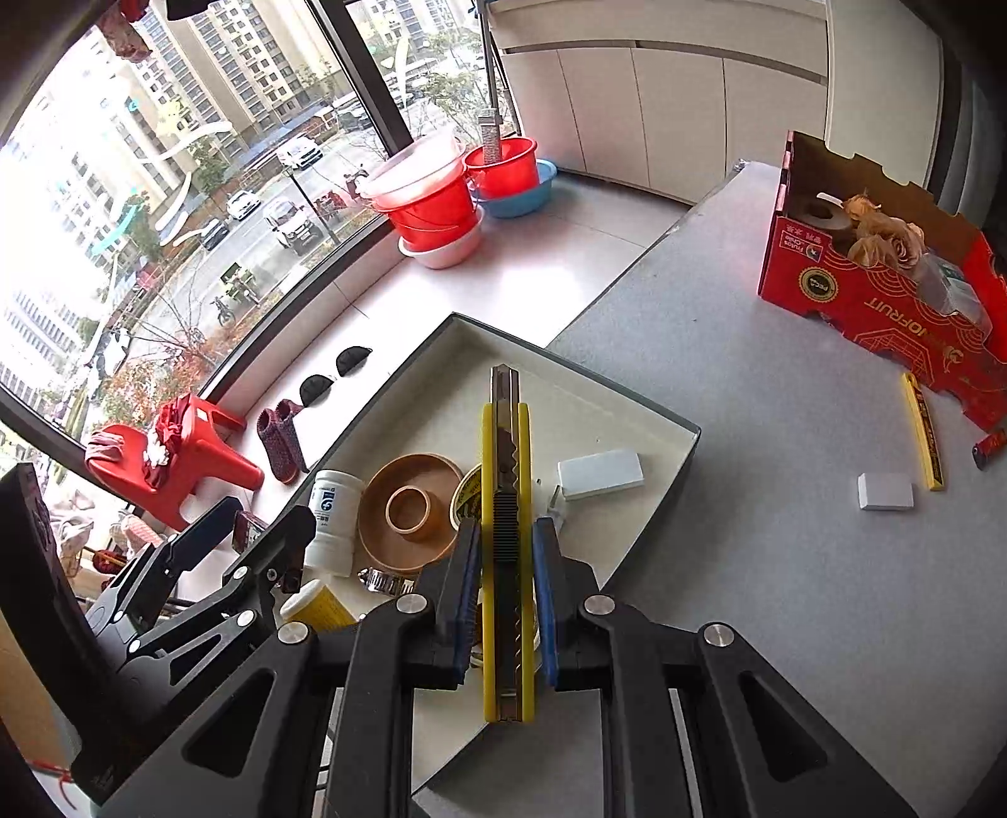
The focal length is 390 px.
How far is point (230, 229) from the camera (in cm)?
99.3
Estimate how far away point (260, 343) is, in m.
1.184
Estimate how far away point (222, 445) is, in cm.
97.5
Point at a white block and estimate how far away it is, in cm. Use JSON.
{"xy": [617, 470], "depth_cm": 22.4}
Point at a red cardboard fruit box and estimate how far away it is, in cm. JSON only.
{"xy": [819, 282], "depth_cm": 21.0}
